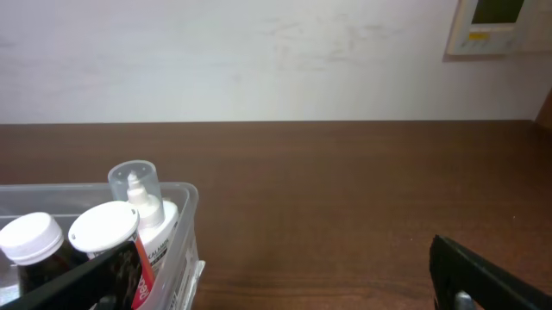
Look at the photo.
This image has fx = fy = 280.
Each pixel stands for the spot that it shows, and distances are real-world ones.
- the spot at (322, 223) / the spot at (102, 18) distance: 21.7 in
- Euclidean distance the spot at (313, 159) to the spot at (417, 244): 8.4 in
- depth order the spot at (360, 176) vs the spot at (417, 244) - farther: the spot at (360, 176)
- depth at the spot at (289, 213): 14.4 in
- depth of the spot at (222, 32): 21.3 in
- line length the spot at (360, 176) to the spot at (222, 32): 14.7 in
- distance from camera to the spot at (322, 223): 13.7 in
